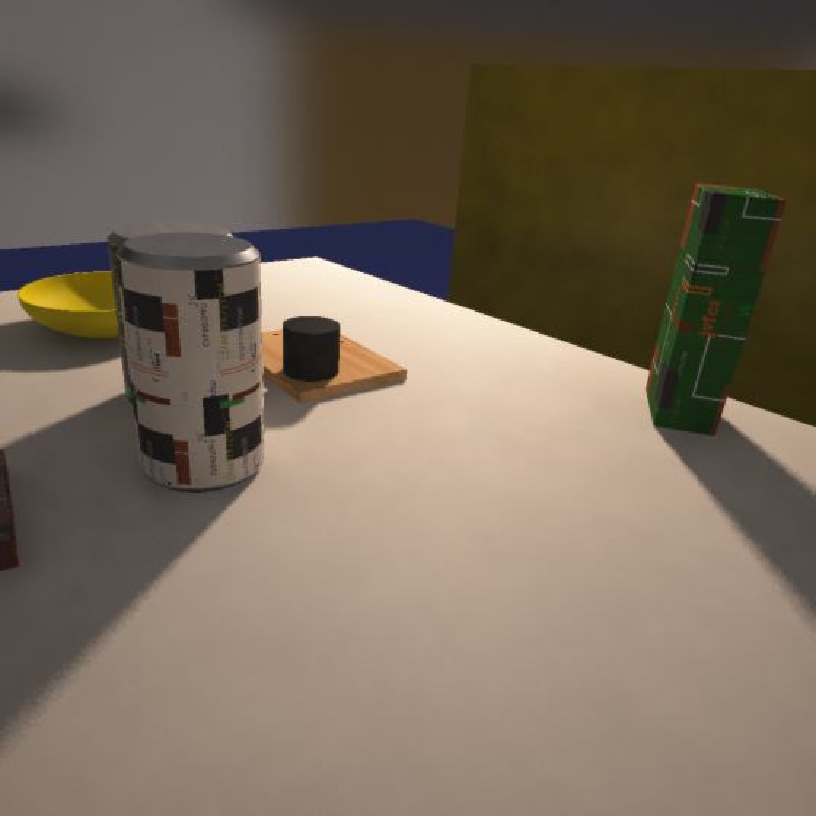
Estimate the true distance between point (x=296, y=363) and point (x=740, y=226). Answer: 29.6 cm
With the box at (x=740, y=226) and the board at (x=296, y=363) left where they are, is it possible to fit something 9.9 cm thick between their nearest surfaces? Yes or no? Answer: yes
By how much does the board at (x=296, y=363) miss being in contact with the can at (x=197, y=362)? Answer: 6.4 cm
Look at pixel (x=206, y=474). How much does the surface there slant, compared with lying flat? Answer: 90 degrees
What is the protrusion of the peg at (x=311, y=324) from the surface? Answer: 3.6 cm
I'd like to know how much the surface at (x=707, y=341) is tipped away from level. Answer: 90 degrees
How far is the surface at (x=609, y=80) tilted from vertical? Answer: 0 degrees
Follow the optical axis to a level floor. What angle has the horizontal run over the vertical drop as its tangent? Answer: 65 degrees
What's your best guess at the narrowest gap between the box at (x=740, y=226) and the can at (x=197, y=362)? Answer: 26.6 cm
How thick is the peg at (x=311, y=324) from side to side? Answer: 4.1 cm
